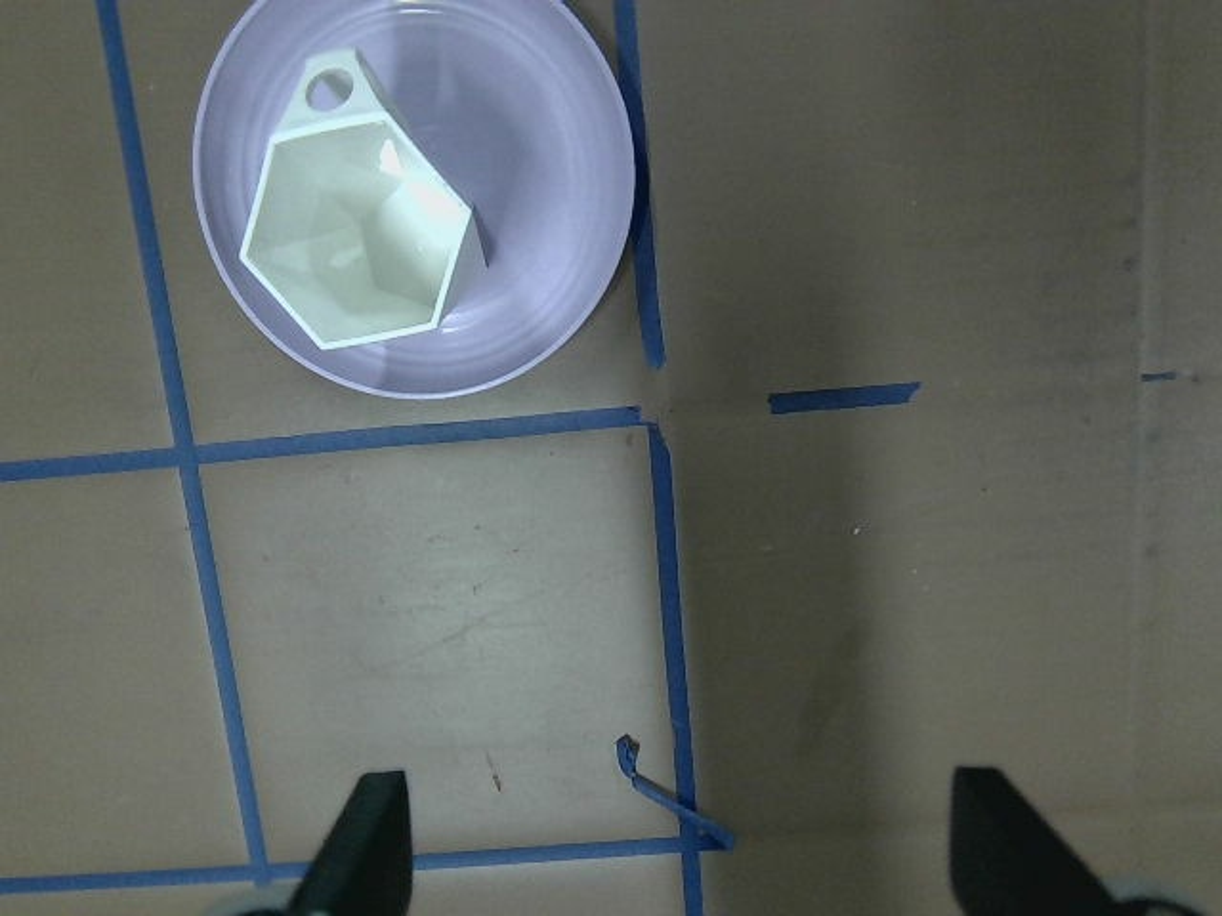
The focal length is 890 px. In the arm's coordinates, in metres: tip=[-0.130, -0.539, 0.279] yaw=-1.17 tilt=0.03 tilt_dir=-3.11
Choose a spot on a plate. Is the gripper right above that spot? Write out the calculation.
Plate: at (556, 212)
Going straight down, the gripper lands at: (651, 492)
Error right in the picture: about -0.043 m
Error up in the picture: about 0.139 m
Picture right, in the arm's axes = (cos(yaw), sin(yaw)) = (cos(-1.17), sin(-1.17)) = (0.390, -0.921)
Picture up, in the arm's axes = (-sin(yaw), cos(yaw)) = (0.921, 0.390)
Move = error right * picture right + error up * picture up = -0.043 * (0.390, -0.921) + 0.139 * (0.921, 0.390) = (0.111, 0.094) m
Goal = tip + move = (-0.130, -0.539) + (0.111, 0.094) = (-0.019, -0.445) m
Length of the move = sqrt(0.111^2 + 0.094^2) = 0.145 m
Lined up (within 0.02 m)? 0.145 >= 0.02, so no
